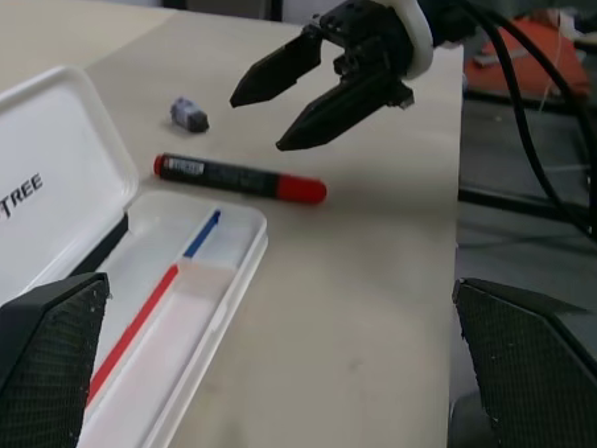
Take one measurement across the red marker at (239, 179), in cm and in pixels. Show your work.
Physical span ~ 12.7 cm
Endpoints: (155, 165), (324, 194)
Apparent span = sqrt((324 - 155)**2 + (194 - 165)**2) = 171 px
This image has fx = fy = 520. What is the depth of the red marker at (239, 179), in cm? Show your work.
Distance from the camera = focal length * physical span / apparent span = 520 * 12.7 / 171 = 38.6 cm
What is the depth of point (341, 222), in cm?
35.0
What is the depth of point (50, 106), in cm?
29.7
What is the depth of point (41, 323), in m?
0.073
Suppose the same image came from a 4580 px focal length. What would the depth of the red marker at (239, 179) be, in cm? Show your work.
Distance from the camera = focal length * physical span / apparent span = 4580 * 12.7 / 171 = 340.2 cm
